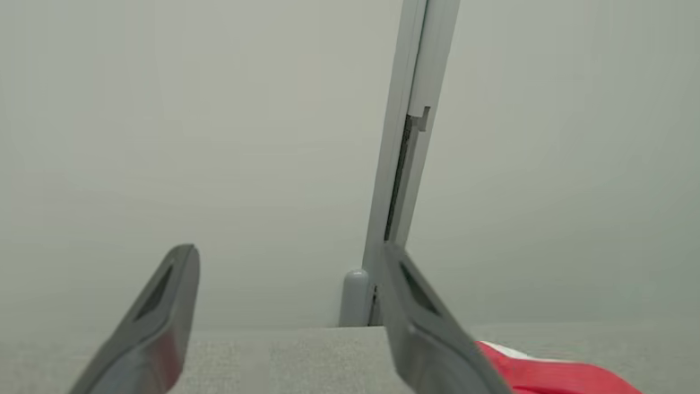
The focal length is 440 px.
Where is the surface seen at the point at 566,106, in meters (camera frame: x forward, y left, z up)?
(0.673, -0.306, 0.128)

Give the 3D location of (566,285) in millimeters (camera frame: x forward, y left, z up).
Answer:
(826, -387, -161)

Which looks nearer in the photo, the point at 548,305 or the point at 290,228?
the point at 290,228

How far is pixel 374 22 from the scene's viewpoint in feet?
1.858

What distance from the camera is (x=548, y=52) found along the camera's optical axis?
633 mm

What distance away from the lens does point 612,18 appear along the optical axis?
0.633 m

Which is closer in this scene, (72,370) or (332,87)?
(72,370)

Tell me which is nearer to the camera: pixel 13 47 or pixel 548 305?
pixel 13 47

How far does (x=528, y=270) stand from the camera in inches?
31.15

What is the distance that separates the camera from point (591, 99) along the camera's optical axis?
26.67 inches

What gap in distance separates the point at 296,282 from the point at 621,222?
0.556 metres

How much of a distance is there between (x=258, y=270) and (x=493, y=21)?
474 mm

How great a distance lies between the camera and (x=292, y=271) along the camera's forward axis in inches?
27.10

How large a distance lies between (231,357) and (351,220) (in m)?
0.365

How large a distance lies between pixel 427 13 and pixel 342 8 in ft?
0.358

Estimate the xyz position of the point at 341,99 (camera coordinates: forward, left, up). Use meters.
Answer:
(0.596, 0.011, 0.129)

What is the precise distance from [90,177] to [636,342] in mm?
649

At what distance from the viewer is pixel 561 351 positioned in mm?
402

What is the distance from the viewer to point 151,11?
0.498 metres

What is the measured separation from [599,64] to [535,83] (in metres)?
0.094

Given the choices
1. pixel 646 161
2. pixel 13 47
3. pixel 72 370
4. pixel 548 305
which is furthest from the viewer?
pixel 548 305

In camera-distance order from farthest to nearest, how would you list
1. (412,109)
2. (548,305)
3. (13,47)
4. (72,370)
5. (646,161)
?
(548,305) → (646,161) → (412,109) → (13,47) → (72,370)

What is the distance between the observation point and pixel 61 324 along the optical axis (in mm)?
627
